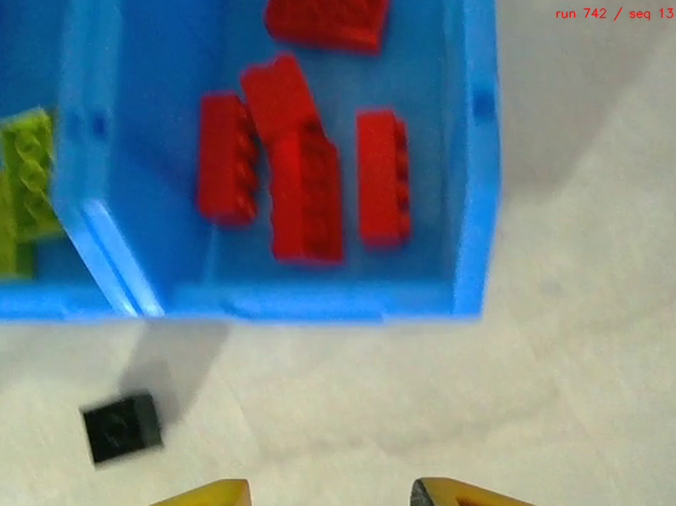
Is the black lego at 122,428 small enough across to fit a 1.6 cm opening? no
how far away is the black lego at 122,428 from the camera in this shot I'd say 28.7 cm.
